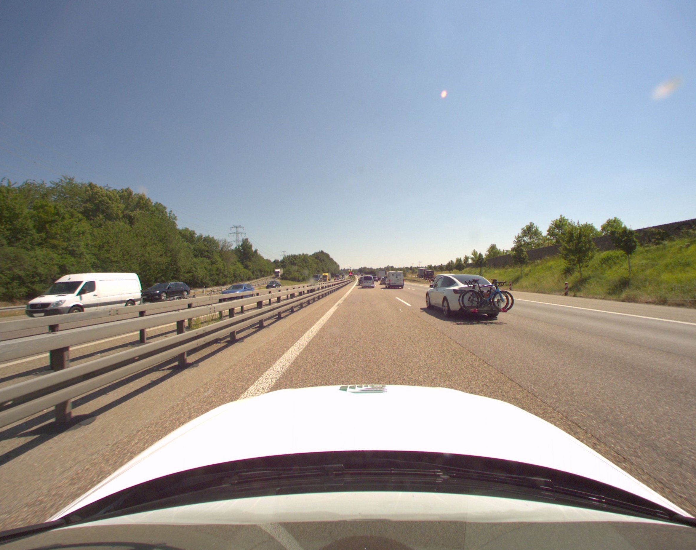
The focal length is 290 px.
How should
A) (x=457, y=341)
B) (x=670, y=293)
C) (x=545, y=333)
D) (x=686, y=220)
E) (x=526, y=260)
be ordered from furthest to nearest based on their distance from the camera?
(x=526, y=260)
(x=686, y=220)
(x=670, y=293)
(x=545, y=333)
(x=457, y=341)

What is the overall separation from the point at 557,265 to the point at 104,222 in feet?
222

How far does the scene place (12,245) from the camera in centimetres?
3214

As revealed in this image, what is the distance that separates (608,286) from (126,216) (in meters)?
69.3

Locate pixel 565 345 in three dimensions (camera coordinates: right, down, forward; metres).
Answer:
(4.66, 1.50, 5.96)

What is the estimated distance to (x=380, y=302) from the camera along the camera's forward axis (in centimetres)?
1780

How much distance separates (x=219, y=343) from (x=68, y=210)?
5179 centimetres

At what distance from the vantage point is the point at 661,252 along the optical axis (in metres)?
21.2

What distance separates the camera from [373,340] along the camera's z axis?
697 cm

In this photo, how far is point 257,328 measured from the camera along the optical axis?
8.95 m

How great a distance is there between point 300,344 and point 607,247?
37046 millimetres

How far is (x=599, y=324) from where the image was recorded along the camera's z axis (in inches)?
333

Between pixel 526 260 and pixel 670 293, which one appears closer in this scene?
pixel 670 293

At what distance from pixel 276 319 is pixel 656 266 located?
87.9 feet

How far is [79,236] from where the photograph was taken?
36091 millimetres

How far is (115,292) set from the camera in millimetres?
19025

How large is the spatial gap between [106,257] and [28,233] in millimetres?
8360

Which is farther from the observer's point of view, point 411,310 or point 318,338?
point 411,310

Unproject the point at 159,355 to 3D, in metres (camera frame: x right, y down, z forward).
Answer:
(-2.62, 1.11, 4.12)

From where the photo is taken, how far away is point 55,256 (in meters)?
32.3

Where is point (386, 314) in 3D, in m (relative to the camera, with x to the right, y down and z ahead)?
(1.63, 1.62, 11.87)

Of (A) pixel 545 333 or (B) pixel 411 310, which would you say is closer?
(A) pixel 545 333

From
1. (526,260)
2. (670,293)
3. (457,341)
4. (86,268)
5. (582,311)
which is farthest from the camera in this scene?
(526,260)
